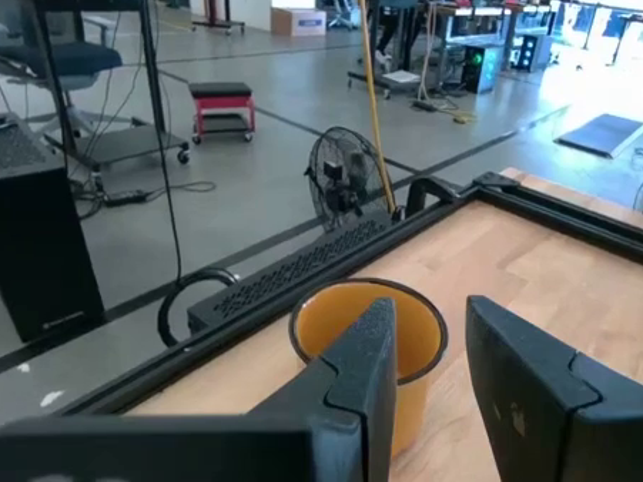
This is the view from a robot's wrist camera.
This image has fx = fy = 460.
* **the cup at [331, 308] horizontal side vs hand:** Left
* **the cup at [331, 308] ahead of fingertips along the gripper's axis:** 22.4 cm
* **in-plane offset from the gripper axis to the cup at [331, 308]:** Left: 5.3 cm, down: 12.7 cm
